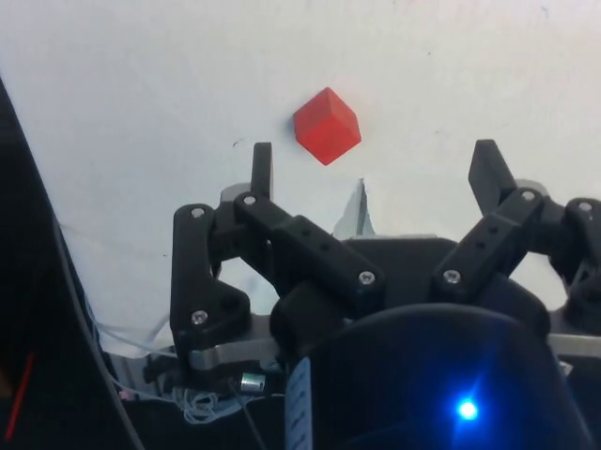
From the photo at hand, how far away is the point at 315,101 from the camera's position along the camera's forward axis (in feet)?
1.964

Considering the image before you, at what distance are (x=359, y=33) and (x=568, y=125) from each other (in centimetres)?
27.0

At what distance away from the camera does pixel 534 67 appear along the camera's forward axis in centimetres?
59.5

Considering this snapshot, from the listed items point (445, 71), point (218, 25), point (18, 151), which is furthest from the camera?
point (18, 151)

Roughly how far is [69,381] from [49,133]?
0.611 meters

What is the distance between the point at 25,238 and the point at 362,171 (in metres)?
0.922

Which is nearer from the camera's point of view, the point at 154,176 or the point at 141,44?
the point at 141,44

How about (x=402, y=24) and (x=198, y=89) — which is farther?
(x=198, y=89)

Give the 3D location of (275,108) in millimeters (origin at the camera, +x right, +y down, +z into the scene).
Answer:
(-29, -137, 614)

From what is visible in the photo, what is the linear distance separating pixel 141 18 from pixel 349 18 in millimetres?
196

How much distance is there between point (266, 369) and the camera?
3.063ft

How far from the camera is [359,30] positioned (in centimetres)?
55.8

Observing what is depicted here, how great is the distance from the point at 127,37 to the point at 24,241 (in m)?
0.882

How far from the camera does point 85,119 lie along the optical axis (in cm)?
61.4

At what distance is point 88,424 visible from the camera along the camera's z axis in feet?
3.439

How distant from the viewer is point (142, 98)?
0.600 meters

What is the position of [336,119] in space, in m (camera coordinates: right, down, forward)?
(0.034, -0.114, 0.565)

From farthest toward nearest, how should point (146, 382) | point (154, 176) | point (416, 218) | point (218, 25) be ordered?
point (146, 382)
point (416, 218)
point (154, 176)
point (218, 25)

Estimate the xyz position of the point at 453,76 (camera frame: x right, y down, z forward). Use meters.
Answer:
(0.157, -0.165, 0.598)

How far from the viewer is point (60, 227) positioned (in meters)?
0.724

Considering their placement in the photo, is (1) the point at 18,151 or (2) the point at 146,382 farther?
(1) the point at 18,151

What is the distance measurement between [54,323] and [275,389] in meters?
0.485

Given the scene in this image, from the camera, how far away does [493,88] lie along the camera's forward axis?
61.0 centimetres
